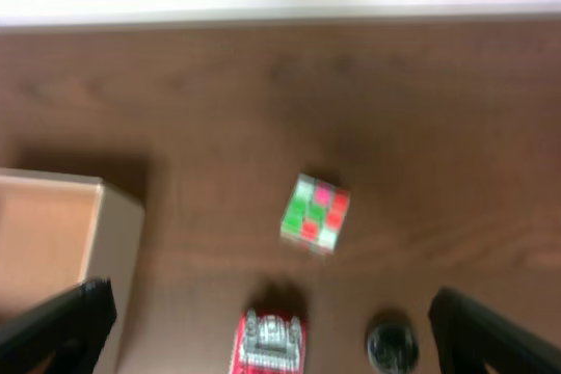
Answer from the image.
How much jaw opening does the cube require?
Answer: 5.5cm
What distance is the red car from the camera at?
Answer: 30.2cm
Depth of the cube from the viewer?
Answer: 33.6cm
